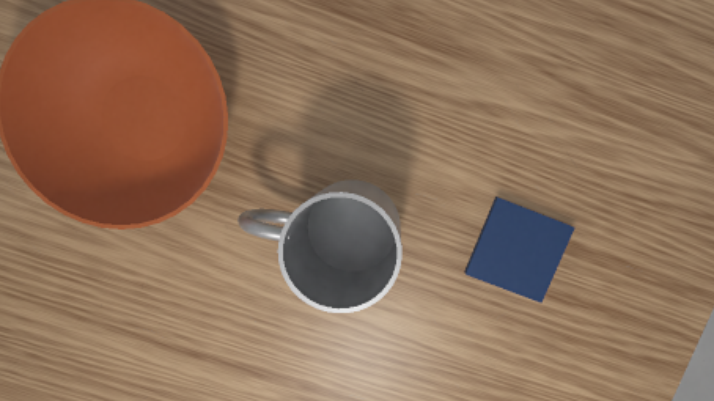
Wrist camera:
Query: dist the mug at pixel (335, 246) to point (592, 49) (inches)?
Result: about 9.8 inches
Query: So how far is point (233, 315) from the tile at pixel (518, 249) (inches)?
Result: about 9.3 inches
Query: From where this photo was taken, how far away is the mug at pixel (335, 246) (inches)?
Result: about 16.2 inches
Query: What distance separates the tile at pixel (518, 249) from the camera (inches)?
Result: about 15.6 inches
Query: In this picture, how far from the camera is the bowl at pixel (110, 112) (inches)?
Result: about 16.2 inches
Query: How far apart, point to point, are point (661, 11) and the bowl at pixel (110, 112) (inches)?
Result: about 16.7 inches
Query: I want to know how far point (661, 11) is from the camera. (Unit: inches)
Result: about 14.7 inches
